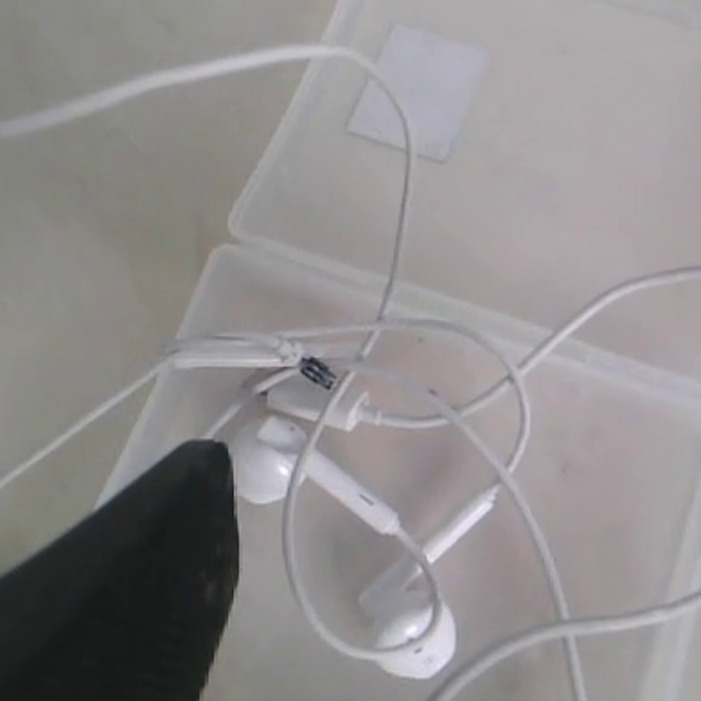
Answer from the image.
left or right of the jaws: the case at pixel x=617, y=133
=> Right!
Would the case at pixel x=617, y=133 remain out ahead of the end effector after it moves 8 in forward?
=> no
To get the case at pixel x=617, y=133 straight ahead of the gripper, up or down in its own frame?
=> Up
